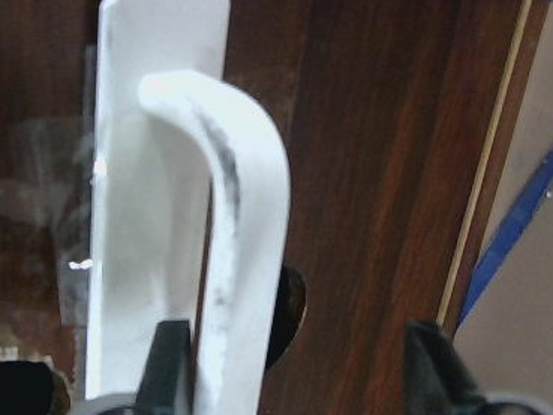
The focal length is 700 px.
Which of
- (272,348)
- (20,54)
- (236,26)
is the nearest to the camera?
(20,54)

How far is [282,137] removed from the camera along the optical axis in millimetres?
175

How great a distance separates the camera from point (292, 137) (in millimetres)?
178

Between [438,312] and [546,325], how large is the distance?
3.8cm

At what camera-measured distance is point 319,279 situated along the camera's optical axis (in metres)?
0.21

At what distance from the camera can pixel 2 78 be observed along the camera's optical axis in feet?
0.39

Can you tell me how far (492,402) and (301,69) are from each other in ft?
0.29

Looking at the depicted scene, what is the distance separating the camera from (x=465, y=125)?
0.23 metres

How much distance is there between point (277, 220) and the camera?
13.1 cm

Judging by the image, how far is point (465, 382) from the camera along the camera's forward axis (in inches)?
4.96

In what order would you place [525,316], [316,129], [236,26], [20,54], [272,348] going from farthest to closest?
[525,316] → [272,348] → [316,129] → [236,26] → [20,54]

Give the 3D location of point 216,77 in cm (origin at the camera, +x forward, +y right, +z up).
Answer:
(14.5, -1.2, 2.7)

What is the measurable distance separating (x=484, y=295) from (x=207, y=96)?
184mm

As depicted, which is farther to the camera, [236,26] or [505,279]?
[505,279]

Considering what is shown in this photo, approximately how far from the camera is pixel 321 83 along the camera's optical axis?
0.583ft

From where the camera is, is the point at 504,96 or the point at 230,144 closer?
the point at 230,144

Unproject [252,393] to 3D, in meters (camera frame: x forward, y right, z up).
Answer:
(0.146, -0.005, -0.038)

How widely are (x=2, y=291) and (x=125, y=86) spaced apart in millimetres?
48

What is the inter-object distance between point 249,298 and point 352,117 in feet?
0.26

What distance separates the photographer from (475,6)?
0.687 feet

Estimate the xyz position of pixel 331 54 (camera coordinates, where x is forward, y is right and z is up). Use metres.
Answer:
(0.176, 0.014, 0.039)
